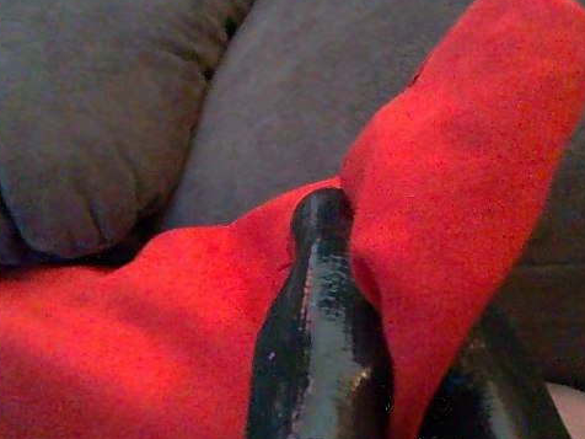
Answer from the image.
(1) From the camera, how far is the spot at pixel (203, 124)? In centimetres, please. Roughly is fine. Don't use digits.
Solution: twenty-nine centimetres
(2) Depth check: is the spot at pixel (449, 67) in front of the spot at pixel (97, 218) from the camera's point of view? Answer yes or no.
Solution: yes
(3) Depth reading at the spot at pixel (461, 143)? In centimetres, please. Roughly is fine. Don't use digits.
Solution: six centimetres
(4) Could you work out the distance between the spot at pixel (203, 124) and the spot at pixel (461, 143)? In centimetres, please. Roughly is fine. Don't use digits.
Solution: twenty-four centimetres
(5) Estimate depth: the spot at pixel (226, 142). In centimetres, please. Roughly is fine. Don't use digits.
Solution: twenty-seven centimetres
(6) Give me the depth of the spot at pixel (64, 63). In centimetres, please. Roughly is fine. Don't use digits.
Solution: twenty-five centimetres
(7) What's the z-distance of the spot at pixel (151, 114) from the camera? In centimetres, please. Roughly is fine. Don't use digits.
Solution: twenty-seven centimetres
